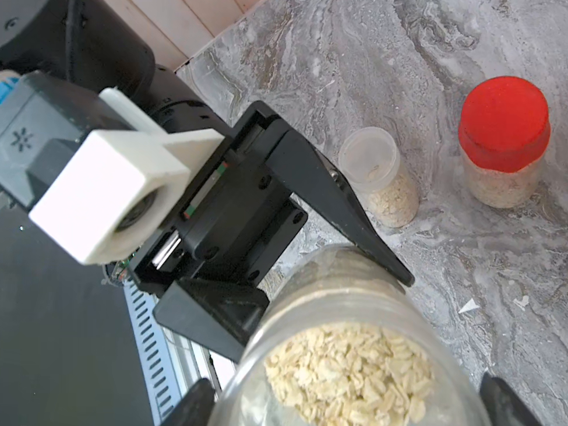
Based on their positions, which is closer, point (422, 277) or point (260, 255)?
point (260, 255)

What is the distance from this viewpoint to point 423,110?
452 millimetres

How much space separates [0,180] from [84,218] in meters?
0.026

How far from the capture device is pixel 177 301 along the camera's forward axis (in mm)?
183

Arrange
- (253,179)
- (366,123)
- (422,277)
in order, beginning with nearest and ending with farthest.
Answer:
1. (253,179)
2. (422,277)
3. (366,123)

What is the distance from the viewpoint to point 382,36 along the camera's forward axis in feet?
1.688

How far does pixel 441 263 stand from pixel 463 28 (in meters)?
0.288

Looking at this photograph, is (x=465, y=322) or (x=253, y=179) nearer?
(x=253, y=179)

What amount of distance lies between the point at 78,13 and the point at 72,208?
0.324 feet

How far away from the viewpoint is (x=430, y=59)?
46.9 centimetres

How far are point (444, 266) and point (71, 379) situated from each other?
0.490m

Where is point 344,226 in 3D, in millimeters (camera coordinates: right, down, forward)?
(27, 5, 169)

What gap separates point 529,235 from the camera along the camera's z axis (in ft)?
1.171

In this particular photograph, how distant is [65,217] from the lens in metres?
0.118

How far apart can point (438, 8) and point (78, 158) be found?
1.688ft

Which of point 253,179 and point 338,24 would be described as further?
point 338,24

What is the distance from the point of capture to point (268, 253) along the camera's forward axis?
221mm

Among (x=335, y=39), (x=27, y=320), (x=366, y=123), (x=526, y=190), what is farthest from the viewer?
(x=27, y=320)

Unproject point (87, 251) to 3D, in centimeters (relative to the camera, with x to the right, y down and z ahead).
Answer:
(-5.1, 0.9, 11.8)

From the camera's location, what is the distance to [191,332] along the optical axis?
0.181 meters

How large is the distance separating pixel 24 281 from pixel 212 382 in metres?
0.378

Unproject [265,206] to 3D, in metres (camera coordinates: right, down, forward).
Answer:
(-0.008, -0.004, 0.203)

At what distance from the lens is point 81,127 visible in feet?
0.386
